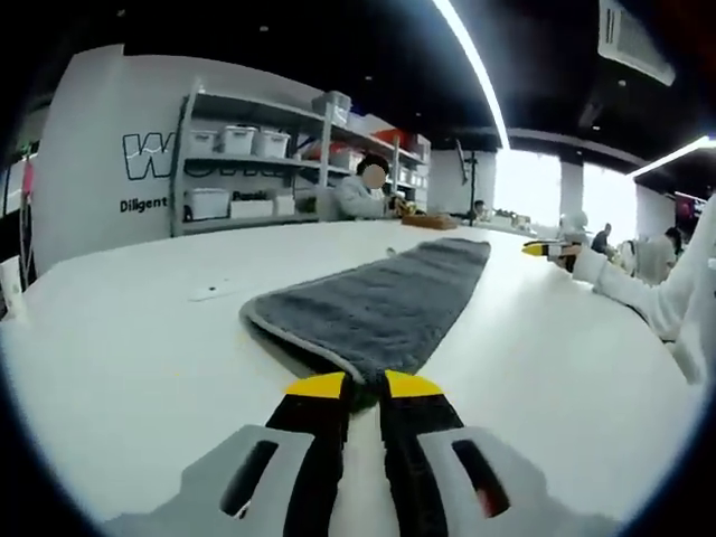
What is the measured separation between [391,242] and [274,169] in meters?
2.454

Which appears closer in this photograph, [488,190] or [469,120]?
[469,120]

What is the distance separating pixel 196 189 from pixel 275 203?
924 millimetres

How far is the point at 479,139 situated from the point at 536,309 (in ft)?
20.260

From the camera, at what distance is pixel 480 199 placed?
17.172ft

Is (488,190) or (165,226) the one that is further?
(488,190)

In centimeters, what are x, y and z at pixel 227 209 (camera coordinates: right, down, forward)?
(-126.6, -55.0, 192.2)

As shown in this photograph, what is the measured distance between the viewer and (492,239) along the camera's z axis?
968mm

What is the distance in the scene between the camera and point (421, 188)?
450.3cm

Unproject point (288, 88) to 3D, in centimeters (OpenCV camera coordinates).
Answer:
(-96.5, -232.3, 231.1)

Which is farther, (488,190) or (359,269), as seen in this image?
(488,190)

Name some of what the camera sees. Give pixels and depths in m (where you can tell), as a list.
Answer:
- towel (382, 308): 0.222 m
- white table (133, 348)
- white sleeve (661, 308)

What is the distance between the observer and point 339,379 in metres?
0.097

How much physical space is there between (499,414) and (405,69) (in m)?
3.645

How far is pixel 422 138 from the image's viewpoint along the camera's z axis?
15.918 ft

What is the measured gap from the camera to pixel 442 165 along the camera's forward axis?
5472 mm

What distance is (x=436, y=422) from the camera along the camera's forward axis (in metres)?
0.069

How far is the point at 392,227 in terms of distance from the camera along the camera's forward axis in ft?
3.557
